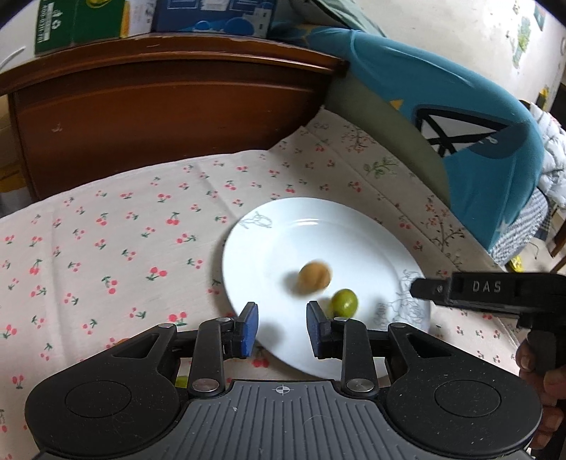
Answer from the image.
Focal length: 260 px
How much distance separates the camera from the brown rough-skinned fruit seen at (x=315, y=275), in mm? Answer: 216 millimetres
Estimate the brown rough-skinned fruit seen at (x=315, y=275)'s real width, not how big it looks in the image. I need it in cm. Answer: 2.9 centimetres
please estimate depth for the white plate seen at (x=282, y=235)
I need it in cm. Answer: 26.4 centimetres
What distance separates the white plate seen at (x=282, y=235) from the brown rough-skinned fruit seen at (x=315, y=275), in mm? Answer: 65 millimetres
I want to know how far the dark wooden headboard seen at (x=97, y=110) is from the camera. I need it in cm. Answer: 22.7 centimetres
